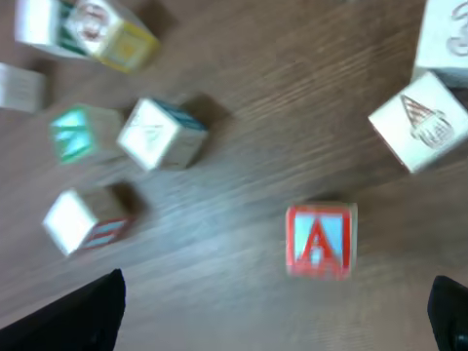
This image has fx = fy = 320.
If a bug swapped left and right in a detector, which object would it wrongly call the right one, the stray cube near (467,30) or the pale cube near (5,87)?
the pale cube
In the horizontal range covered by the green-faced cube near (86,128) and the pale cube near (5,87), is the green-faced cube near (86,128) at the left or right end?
right
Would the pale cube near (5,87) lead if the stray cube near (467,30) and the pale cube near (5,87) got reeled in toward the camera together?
no
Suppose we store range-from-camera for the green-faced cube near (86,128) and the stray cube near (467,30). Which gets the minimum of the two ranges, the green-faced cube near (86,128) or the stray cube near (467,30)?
the stray cube
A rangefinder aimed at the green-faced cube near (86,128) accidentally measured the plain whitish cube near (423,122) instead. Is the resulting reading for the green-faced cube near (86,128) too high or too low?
too low
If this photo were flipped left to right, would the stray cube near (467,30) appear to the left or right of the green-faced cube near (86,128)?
left
